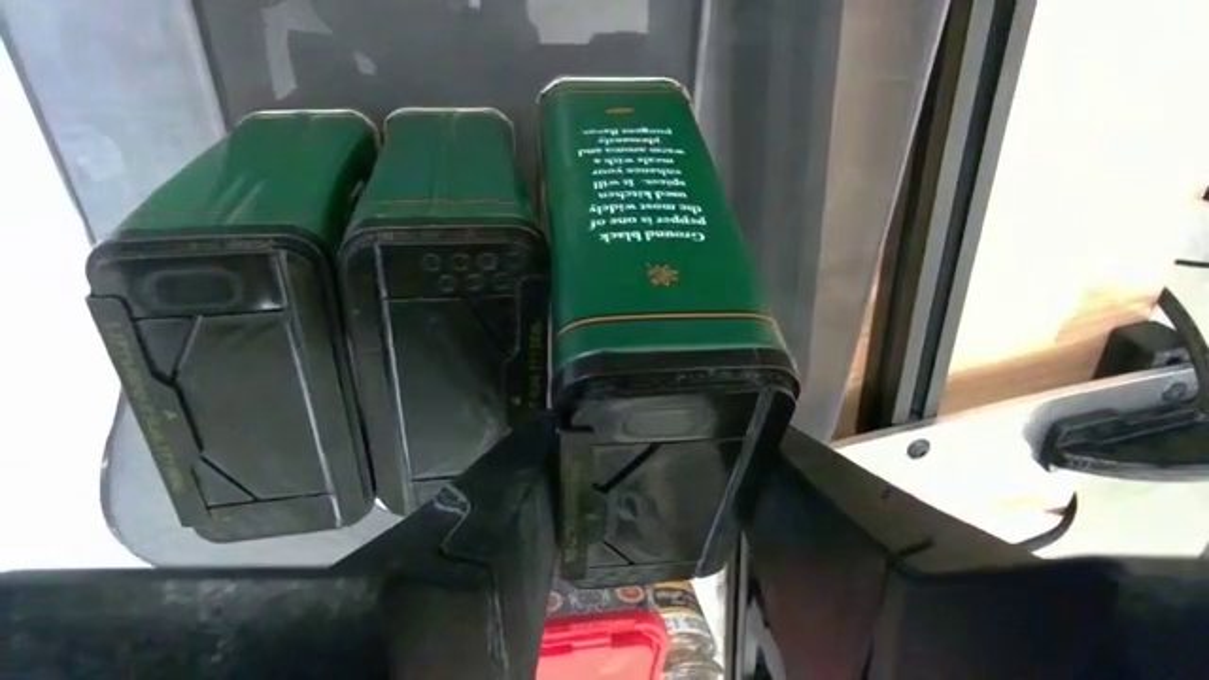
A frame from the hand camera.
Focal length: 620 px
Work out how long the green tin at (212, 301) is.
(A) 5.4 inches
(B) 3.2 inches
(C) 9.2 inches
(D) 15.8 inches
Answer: (B) 3.2 inches
